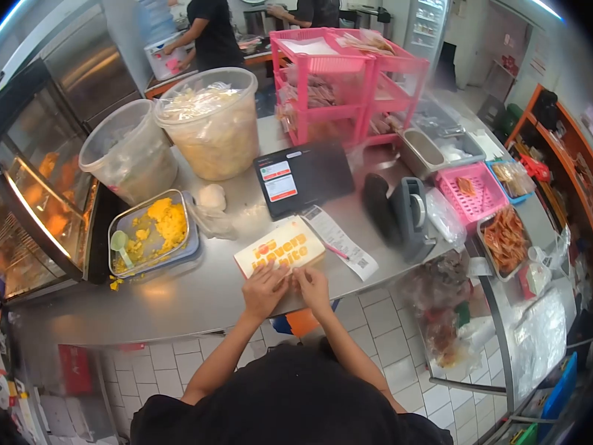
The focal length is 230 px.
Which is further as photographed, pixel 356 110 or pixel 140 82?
pixel 140 82

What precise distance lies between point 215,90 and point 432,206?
71.2 cm

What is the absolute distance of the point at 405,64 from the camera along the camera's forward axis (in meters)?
0.47

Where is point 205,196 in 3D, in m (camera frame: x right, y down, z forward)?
(-0.251, -0.072, 0.596)

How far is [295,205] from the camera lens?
61.6 centimetres

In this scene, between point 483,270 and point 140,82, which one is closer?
point 483,270

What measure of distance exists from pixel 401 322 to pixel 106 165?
1509 mm

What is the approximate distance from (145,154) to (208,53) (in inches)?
35.50

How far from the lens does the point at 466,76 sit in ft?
6.29

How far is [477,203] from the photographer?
60.3 cm

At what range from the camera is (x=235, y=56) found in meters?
1.05

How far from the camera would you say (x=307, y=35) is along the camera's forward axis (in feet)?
1.74

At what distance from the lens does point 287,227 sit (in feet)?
1.70

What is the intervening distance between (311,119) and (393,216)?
0.32m

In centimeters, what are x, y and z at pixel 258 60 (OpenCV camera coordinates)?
(-24.0, -112.1, 127.2)

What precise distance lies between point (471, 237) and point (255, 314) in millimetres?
644

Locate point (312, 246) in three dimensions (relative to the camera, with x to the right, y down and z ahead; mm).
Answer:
(35, 51, 491)

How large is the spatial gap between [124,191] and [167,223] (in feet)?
0.58

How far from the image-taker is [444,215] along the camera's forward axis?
0.56 metres

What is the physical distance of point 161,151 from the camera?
573mm
